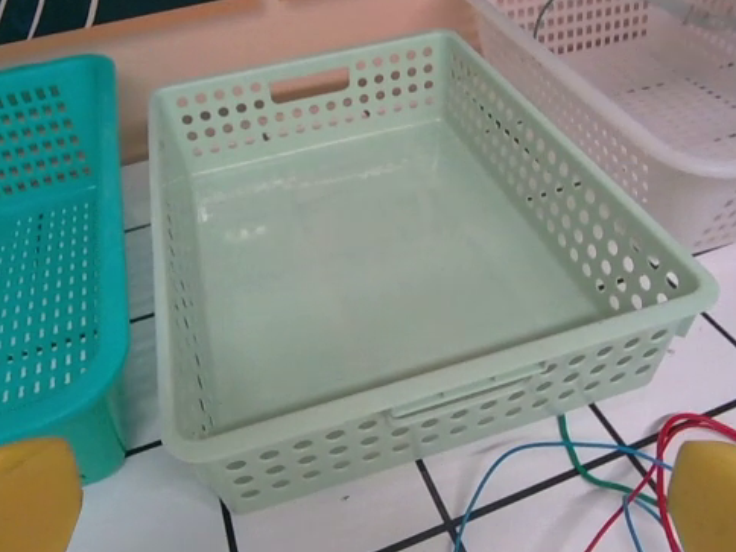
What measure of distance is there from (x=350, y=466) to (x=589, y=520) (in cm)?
11.5

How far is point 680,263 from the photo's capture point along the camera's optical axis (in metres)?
0.289

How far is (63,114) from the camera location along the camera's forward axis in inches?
18.49

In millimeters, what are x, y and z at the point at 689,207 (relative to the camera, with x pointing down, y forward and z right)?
(-39, 340, 183)

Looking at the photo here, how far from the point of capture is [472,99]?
1.562 ft

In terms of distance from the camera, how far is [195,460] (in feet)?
0.764

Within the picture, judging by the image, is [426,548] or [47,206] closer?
[426,548]

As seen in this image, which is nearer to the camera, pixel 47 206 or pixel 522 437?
pixel 522 437

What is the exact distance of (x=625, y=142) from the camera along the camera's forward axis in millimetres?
339

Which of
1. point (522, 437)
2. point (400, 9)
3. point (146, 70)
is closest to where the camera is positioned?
point (522, 437)

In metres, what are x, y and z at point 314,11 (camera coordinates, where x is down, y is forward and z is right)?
(-0.245, 0.544, -0.050)

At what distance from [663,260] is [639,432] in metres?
0.091

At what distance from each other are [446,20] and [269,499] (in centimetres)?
49.0

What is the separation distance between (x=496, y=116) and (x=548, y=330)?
0.556 feet

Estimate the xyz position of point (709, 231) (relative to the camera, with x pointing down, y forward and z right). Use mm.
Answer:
(-27, 370, 211)

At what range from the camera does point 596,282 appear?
363 mm

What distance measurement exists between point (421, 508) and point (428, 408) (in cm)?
5.7

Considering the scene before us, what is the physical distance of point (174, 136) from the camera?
0.477 metres

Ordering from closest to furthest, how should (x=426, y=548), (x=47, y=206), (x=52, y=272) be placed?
(x=426, y=548), (x=52, y=272), (x=47, y=206)

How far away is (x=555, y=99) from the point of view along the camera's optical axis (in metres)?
0.406

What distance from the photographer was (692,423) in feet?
1.032

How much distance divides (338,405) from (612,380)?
15.4 cm

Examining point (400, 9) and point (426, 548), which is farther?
point (400, 9)
